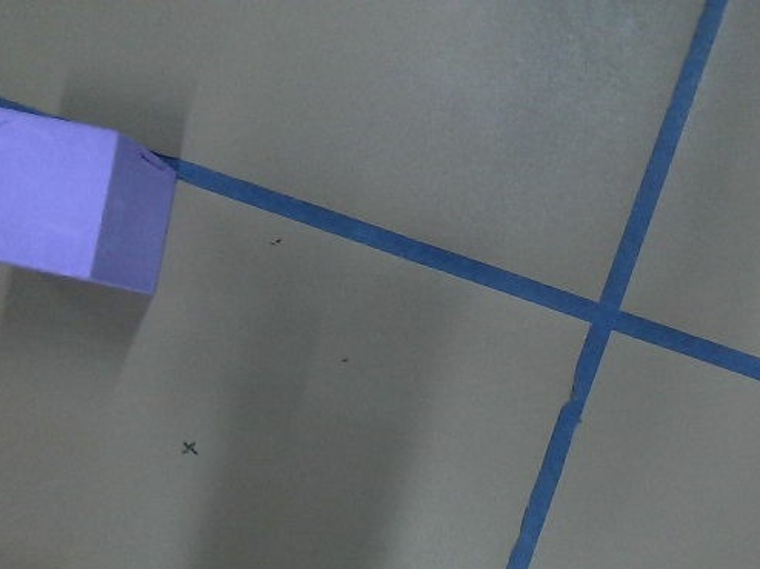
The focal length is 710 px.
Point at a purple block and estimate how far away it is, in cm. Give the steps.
Position in the image: (63, 199)
Edges: (49, 271), (80, 124)
Span in the image = √((80 − 49)² + (271 − 124)²) = 150 px
Actual span ≈ 5.9 cm
Depth = focal length × actual span ÷ span in the image = 710 × 5.9 ÷ 150 = 27.9 cm
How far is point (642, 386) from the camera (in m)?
0.334
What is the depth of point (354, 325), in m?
0.335
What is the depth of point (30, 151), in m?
0.277
